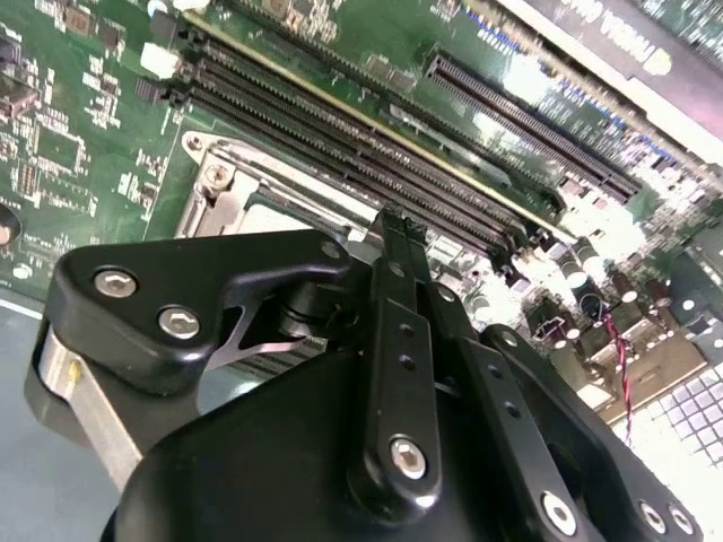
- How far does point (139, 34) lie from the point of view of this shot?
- 0.143 m
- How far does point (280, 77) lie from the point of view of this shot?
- 0.144 m
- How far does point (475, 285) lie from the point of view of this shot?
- 0.201 m
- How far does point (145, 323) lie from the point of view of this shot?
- 0.068 m
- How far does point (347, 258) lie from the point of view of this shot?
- 0.114 m
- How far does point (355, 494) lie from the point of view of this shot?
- 0.061 m
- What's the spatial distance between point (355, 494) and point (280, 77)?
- 0.127 m
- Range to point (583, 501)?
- 0.085 m
